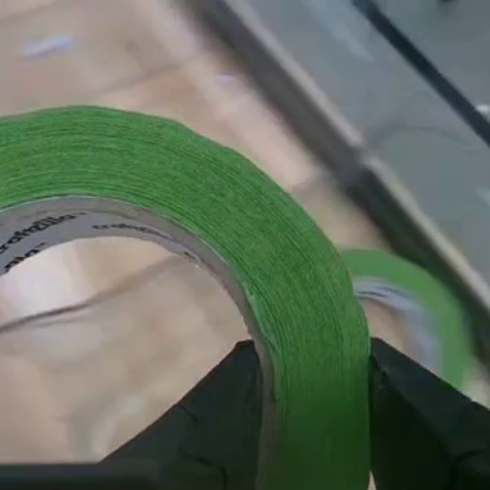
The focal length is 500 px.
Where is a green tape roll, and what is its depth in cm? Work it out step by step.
Location: (391, 282)
Edge pixels: (365, 249), (470, 369)
Span in pixels = √((470 - 365)² + (369 - 249)²) = 159 px
Real span ≈ 9.9 cm
Depth = focal length × real span / span in pixels = 500 × 9.9 / 159 = 31.1 cm
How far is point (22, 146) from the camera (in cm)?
10.2
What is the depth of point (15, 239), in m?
0.114
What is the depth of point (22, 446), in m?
0.267
